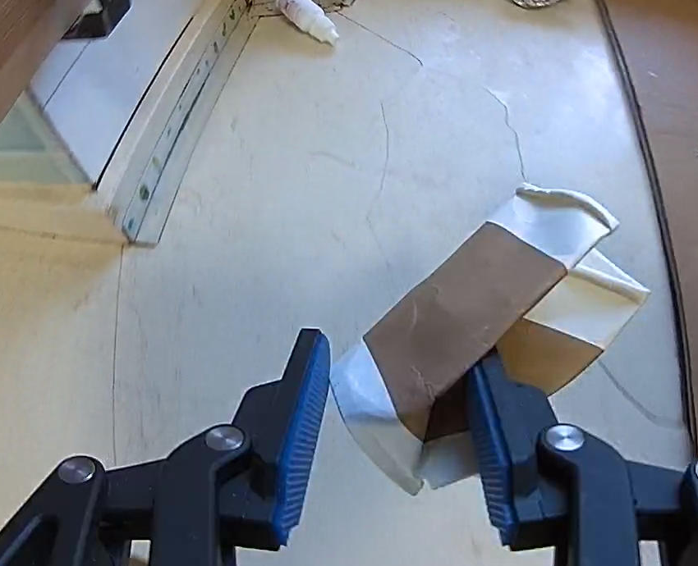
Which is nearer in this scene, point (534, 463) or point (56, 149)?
point (534, 463)

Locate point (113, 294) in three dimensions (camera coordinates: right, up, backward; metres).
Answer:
(-0.174, -0.013, -0.346)

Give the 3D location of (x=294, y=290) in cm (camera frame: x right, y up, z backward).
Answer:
(-3.7, -0.5, -33.8)

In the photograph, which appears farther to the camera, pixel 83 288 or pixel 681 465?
pixel 83 288

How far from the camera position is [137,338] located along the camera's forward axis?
0.33m

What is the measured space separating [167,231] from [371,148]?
0.17m

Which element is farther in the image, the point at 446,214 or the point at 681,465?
the point at 446,214

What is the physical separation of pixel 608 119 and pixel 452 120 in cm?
13.5

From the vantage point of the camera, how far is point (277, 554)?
0.27 m

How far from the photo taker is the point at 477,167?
1.193 ft

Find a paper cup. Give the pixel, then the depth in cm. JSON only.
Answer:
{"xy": [461, 328], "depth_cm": 11.6}

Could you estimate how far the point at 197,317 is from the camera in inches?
13.20

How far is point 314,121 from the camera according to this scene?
401 mm

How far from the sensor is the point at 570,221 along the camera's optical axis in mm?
118

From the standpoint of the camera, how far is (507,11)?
44.3cm

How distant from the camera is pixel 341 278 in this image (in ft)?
1.11

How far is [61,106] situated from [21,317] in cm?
17.1

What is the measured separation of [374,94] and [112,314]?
0.906 feet
